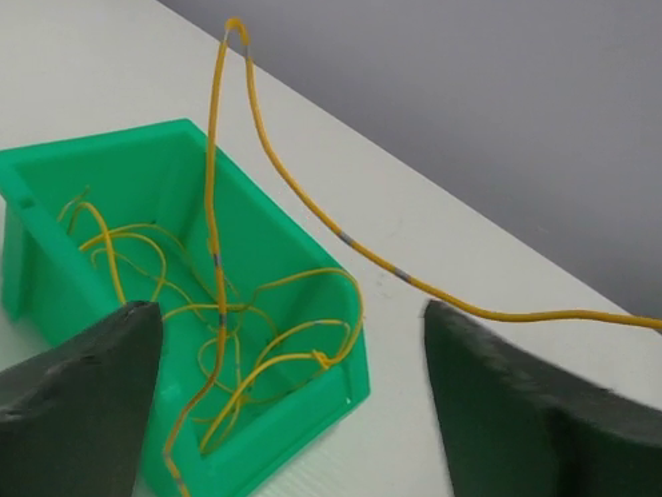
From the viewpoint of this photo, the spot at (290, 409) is 25.8 centimeters away.
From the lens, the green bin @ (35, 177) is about 25.9 centimeters away.
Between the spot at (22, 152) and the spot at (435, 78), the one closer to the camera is the spot at (22, 152).
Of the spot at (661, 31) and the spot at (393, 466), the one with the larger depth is the spot at (661, 31).
